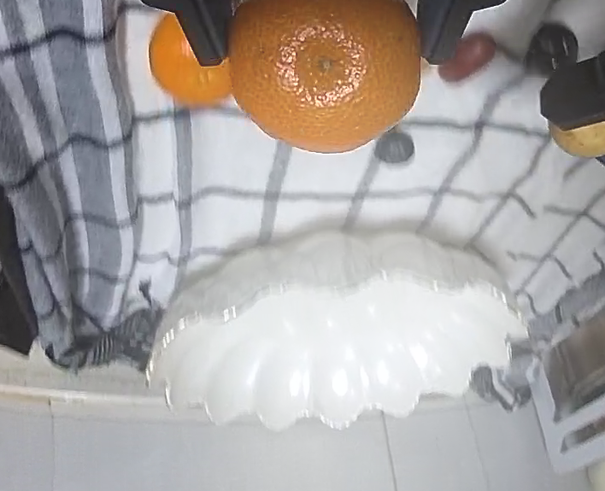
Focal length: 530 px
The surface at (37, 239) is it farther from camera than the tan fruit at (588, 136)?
yes
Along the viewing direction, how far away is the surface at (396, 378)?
48.1 centimetres
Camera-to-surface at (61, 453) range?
43.7 centimetres
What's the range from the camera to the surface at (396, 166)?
29.9 centimetres
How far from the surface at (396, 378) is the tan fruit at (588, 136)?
37.7 centimetres
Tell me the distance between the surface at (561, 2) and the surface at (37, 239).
29.0 centimetres
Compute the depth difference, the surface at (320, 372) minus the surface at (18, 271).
21.8 centimetres
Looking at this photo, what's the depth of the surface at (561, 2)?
20.8 centimetres
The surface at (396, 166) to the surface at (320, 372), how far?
25.6 centimetres
